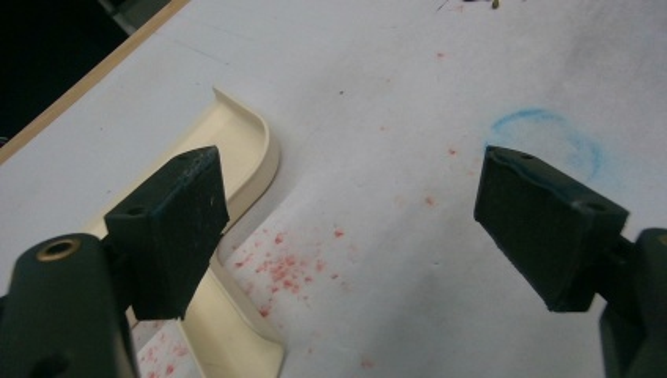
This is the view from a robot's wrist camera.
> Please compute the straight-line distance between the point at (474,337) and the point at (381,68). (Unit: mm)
~162 millimeters
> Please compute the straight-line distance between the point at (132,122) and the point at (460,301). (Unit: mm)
~288 millimeters
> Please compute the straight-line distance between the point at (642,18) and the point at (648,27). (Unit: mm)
~8 millimeters
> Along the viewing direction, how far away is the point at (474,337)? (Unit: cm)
Its depth is about 12.6 centimeters.
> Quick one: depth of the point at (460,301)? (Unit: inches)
It's roughly 5.3 inches from the lens.
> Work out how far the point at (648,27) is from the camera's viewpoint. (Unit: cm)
That's 16.6 centimeters.
